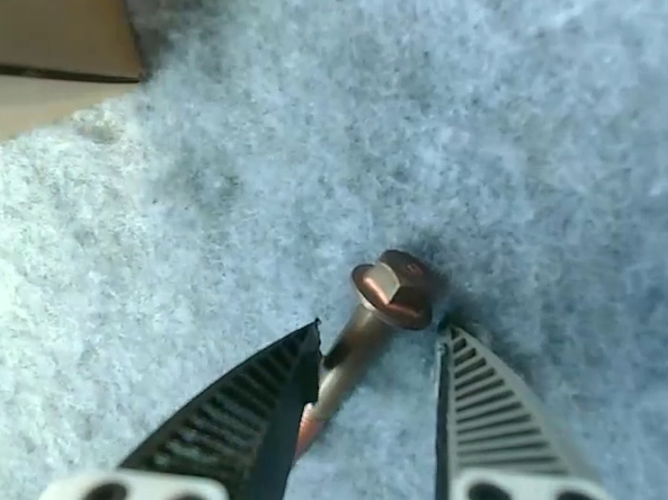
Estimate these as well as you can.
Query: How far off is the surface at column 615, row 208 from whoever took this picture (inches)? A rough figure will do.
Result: 4 in.
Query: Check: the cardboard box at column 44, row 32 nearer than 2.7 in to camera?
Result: No.
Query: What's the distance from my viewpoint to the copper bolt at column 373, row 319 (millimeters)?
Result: 115 mm.
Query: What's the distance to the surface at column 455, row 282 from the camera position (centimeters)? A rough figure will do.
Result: 12 cm.
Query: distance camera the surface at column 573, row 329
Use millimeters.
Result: 111 mm.
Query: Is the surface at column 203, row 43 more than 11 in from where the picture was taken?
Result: No.
